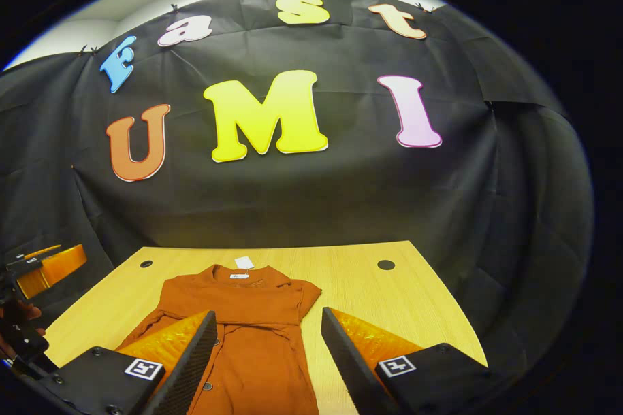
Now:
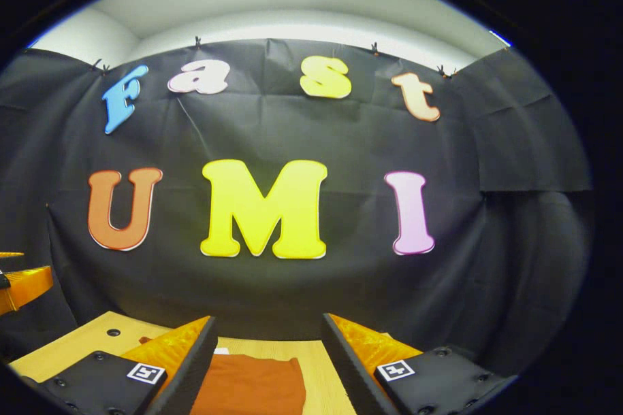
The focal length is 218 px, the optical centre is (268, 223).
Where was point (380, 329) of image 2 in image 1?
[401, 235]
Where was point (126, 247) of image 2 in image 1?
[148, 174]
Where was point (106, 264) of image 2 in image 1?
[132, 195]
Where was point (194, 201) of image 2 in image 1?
[200, 120]
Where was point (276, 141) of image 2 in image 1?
[265, 61]
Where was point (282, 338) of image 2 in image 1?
[300, 239]
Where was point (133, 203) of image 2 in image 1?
[149, 136]
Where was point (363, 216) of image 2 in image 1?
[358, 112]
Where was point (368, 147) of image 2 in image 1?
[352, 55]
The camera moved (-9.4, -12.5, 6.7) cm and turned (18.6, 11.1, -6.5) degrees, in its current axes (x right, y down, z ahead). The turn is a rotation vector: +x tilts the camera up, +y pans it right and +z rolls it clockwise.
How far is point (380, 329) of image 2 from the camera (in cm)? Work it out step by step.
Match in image 1: (401, 235)
Lens distortion: too large to triangulate
Estimated depth ≈ 60.8 cm
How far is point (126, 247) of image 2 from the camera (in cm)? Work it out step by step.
Match in image 1: (148, 174)
Lens distortion: too large to triangulate
Estimated depth ≈ 56.9 cm
